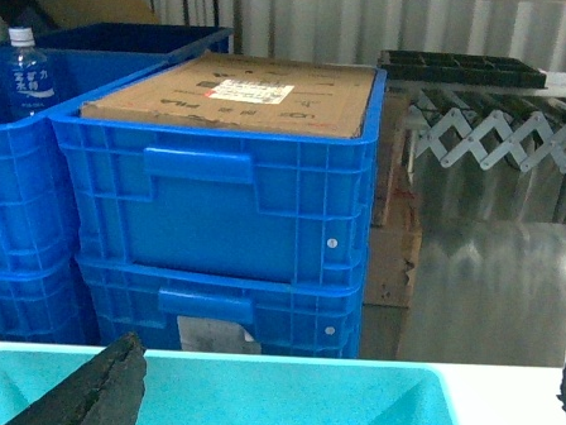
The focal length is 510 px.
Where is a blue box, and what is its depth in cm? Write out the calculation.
Pixel: (206, 201)
Edge pixels: (79, 209), (374, 177)
Size in pixels = sqrt((374 - 79)^2 + (209 - 177)^2) = 297 px
Actual size: about 30.3 cm
Depth = focal length * actual size / size in pixels = 510 * 30.3 / 297 = 52.0 cm
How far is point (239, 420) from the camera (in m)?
0.363
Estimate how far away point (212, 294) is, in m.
0.535
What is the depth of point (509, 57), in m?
1.801
